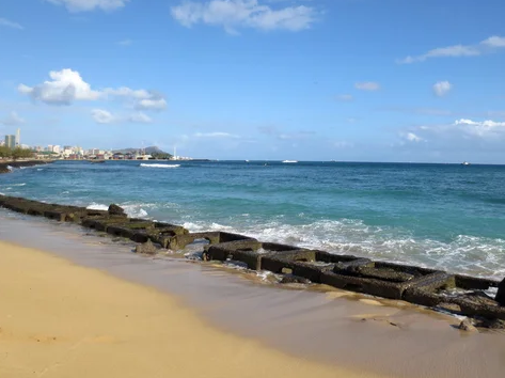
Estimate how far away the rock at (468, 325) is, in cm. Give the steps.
Opposite edges: (458, 325), (475, 325)
Real size ≈ 24.2 cm
Size in the image = 475 − 458 = 17 px
Focal length ≈ 430 px
Distance = focal length × real size ÷ size in the image = 430 × 24.2 ÷ 17 = 612.1 cm
